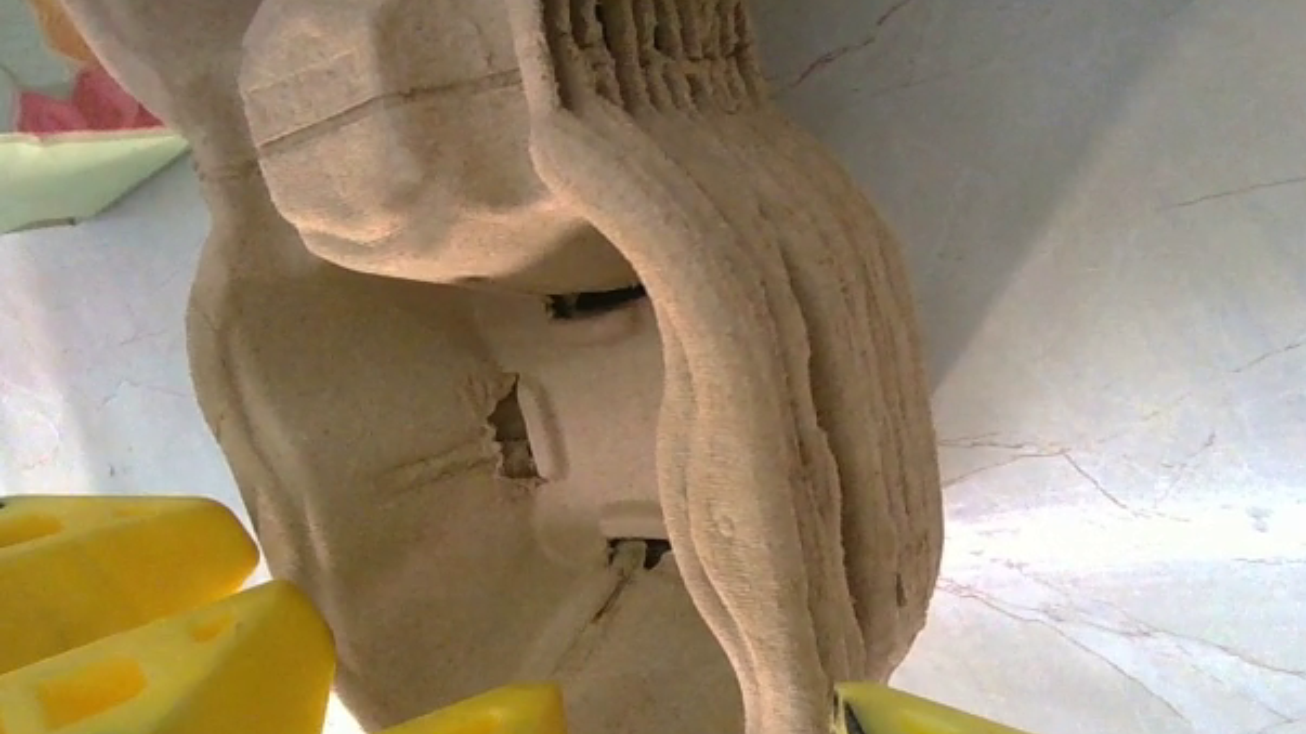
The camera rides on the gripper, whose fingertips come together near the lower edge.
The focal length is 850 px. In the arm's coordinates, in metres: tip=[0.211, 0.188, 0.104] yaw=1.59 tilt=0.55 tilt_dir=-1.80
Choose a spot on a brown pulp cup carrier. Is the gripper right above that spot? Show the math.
Brown pulp cup carrier: at (546, 317)
Where the gripper would land: (718, 701)
Gap right in the picture ≈ -0.059 m
Gap up in the picture ≈ 0.029 m
Picture right, in the arm's axes = (cos(yaw), sin(yaw)) = (cos(1.59), sin(1.59)) = (-0.019, 1.000)
Picture up, in the arm's axes = (-sin(yaw), cos(yaw)) = (-1.000, -0.019)
Move = gap right · picture right + gap up · picture up = -0.059 · (-0.019, 1.000) + 0.029 · (-1.000, -0.019) = (-0.028, -0.060) m
New position = tip + move = (0.211, 0.188) + (-0.028, -0.060) = (0.183, 0.128) m
Distance to move = √((-0.028)² + (-0.060)²) = 0.066 m
Lined up (within 0.02 m)? 0.066 ≥ 0.02, so no
